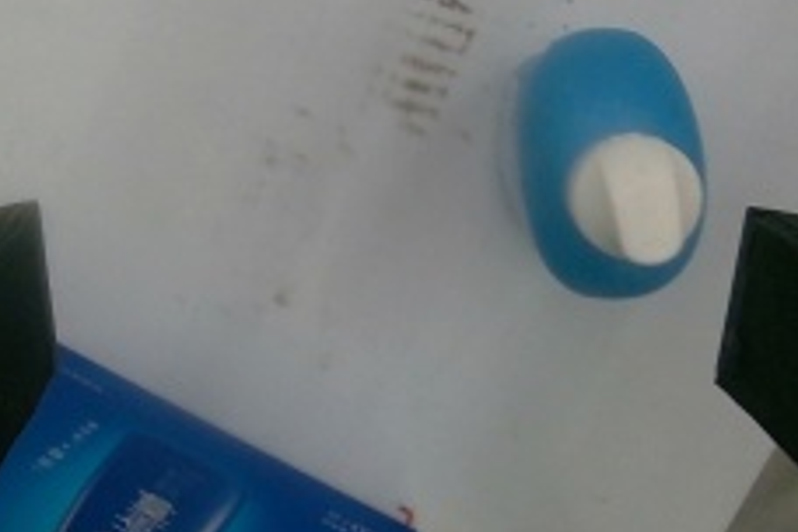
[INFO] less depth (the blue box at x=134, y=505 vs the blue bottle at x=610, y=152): the blue bottle
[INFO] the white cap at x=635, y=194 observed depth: 0.193 metres
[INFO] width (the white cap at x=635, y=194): 0.033 metres
